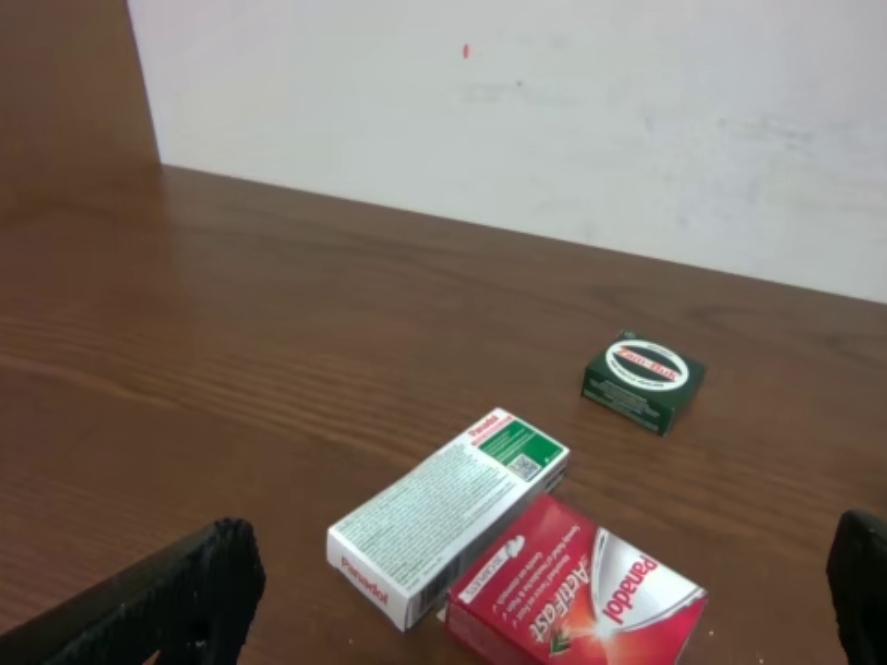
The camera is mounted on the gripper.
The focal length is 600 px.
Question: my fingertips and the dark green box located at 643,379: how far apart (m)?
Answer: 0.299 m

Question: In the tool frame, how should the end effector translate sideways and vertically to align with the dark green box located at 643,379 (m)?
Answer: 0.072 m right, then 0.123 m down

